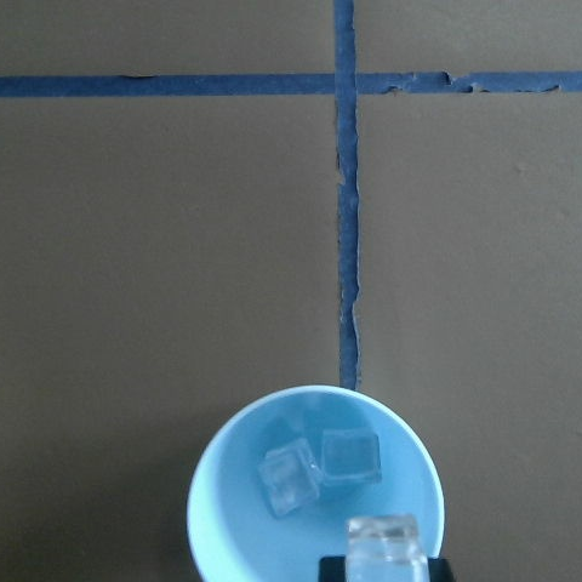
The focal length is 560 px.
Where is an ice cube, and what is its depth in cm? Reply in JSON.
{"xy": [349, 451], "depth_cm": 24.5}
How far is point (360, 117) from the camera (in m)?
0.259
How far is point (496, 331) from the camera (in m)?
0.256
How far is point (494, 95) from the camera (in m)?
0.261
